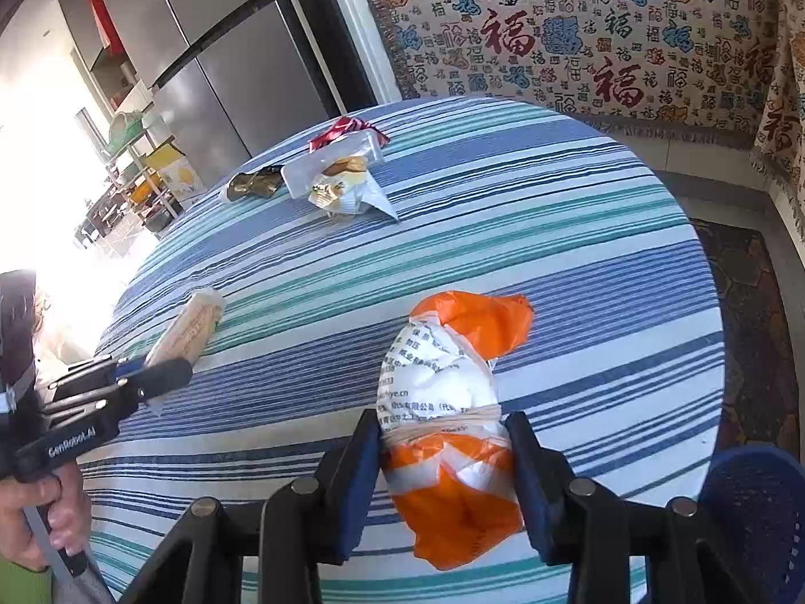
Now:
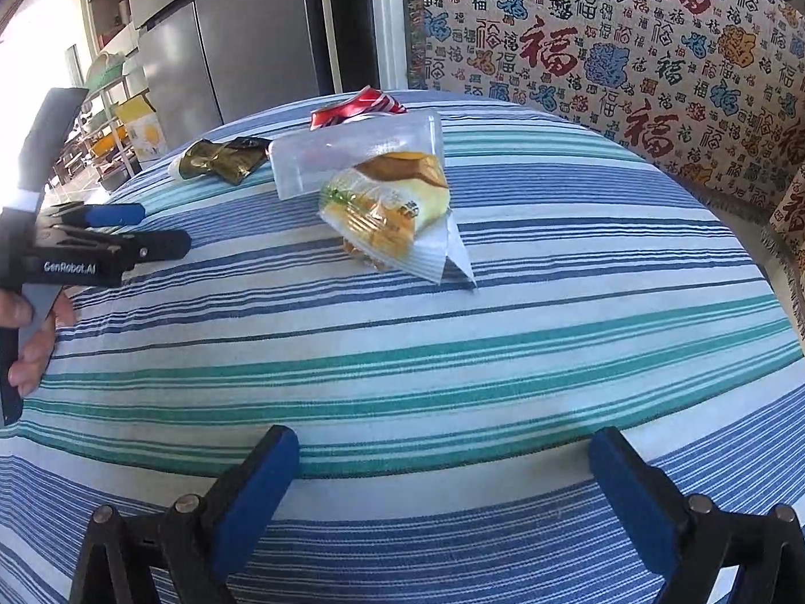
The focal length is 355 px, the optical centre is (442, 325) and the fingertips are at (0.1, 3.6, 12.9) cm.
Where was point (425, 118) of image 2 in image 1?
[364, 134]
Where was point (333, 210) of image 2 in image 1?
[314, 196]
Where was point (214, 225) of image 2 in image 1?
[257, 224]
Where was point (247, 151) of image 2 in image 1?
[272, 175]
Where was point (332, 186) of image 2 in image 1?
[312, 184]
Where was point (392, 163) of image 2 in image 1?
[336, 166]
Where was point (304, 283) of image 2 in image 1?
[311, 241]
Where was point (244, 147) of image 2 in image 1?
[269, 173]
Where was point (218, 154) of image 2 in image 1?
[253, 180]
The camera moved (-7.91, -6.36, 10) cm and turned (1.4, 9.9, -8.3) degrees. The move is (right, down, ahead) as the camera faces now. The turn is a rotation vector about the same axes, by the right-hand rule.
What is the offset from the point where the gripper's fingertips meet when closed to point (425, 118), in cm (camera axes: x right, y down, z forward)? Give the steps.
Match in image 1: (364, 134)
Lens distortion: too large to triangulate
Depth by eye ≈ 15.5 cm
Right of the camera ≈ -0.8 cm
Down from the camera ≈ -10.3 cm
Offset = (right, down, depth) - fingertips = (-0.8, -10.3, 15.5) - (0.1, 3.6, 12.9) = (-0.9, -13.9, 2.6) cm
Would closing now pinch that exact spot? no
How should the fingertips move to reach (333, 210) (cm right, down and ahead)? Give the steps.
Match in image 1: (314, 196)
Lens distortion: too large to triangulate
Depth by eye ≈ 11.7 cm
Right of the camera ≈ -3.8 cm
Down from the camera ≈ -4.1 cm
Offset = (right, down, depth) - fingertips = (-3.8, -4.1, 11.7) - (0.1, 3.6, 12.9) = (-3.9, -7.7, -1.2) cm
Would closing now pinch that exact spot? no
